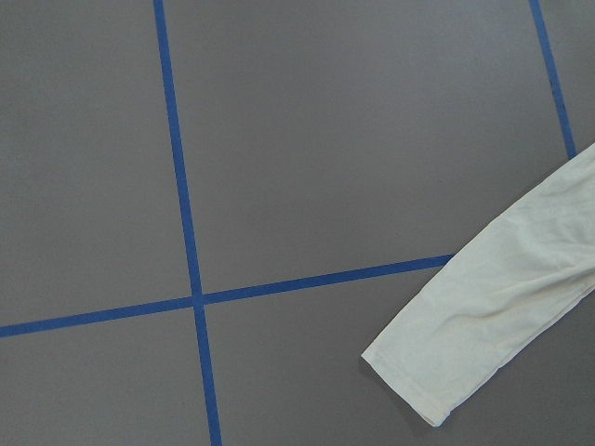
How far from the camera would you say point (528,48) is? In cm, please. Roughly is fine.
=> 46
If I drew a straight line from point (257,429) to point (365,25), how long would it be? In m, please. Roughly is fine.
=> 0.42
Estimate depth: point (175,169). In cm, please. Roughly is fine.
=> 43
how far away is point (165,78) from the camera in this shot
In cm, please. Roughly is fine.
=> 44
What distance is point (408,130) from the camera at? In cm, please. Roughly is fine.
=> 44
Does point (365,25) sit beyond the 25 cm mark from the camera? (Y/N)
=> Y.
